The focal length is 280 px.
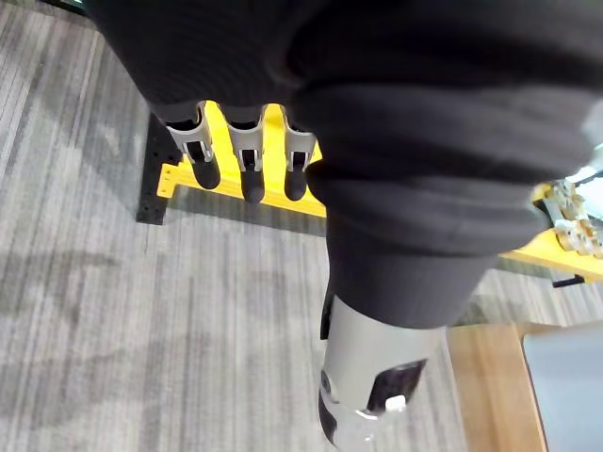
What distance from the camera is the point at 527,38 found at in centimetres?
3.8

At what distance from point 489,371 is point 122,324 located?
98.5 centimetres

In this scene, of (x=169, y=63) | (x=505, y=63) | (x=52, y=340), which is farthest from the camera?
(x=52, y=340)

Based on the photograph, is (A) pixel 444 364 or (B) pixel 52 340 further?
(A) pixel 444 364

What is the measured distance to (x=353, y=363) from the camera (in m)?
0.084

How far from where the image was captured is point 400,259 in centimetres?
6.4

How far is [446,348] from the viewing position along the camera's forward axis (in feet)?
2.845

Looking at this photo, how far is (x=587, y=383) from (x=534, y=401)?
13.8cm

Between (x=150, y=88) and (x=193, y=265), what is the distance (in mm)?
552

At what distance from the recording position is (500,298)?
113.2 cm

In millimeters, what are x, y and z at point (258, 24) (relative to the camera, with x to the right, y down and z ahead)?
(-8, -36, 48)

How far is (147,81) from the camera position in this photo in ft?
0.224

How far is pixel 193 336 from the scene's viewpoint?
537 millimetres

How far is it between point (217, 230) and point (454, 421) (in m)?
0.829

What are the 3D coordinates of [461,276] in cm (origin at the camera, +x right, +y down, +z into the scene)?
(3.6, 0.9, 6.4)

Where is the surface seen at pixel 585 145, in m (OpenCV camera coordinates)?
(0.049, -0.016, 0.048)

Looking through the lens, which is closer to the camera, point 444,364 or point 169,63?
point 169,63

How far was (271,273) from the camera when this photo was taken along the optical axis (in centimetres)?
66.0

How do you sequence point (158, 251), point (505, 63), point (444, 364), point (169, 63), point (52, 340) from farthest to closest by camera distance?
1. point (444, 364)
2. point (158, 251)
3. point (52, 340)
4. point (169, 63)
5. point (505, 63)

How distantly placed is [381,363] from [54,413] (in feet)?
1.838

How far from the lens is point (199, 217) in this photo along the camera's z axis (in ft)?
2.038

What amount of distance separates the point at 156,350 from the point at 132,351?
3.7 cm

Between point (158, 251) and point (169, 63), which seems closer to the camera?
point (169, 63)
